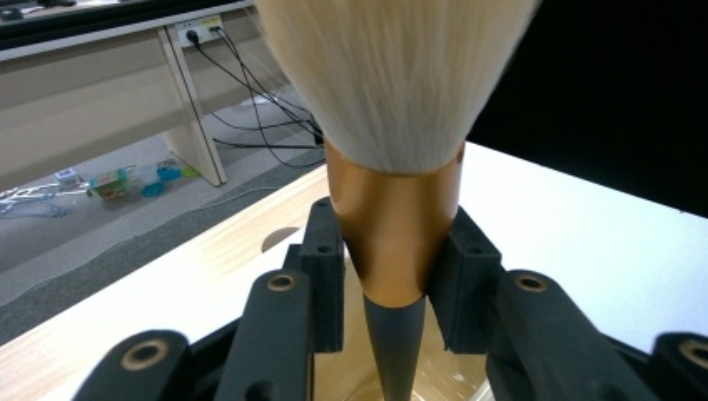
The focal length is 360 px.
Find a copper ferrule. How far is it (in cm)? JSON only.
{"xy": [394, 208], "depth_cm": 7.4}
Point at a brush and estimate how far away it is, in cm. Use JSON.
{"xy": [391, 62], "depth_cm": 5.4}
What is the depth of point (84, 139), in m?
1.21
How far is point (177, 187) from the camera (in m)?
1.65
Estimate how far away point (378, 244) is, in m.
0.08
